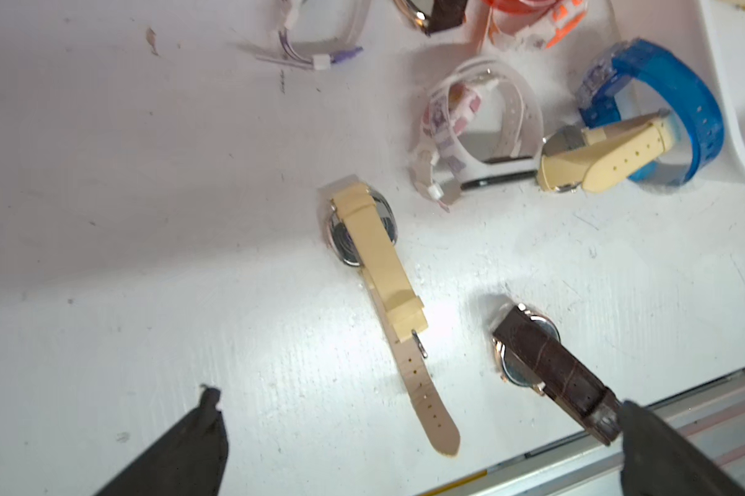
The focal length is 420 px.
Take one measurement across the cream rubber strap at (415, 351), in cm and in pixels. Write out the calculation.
Real size ≈ 13.9 cm
Edge pixels: (349, 185), (456, 452)
Apparent size = √((456 - 349)² + (452 - 185)²) = 288 px
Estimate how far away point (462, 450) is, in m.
0.234
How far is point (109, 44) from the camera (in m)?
0.179
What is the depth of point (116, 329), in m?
0.183
